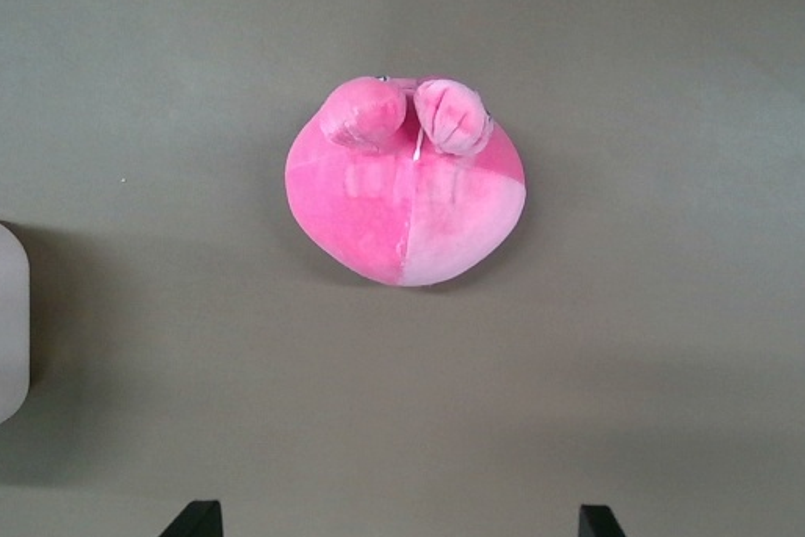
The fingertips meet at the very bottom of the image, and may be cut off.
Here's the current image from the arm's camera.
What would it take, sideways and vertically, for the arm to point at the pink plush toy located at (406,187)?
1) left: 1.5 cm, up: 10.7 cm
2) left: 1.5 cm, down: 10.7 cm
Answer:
1)
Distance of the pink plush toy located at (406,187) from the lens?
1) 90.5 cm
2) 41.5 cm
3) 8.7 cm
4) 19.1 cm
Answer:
2)
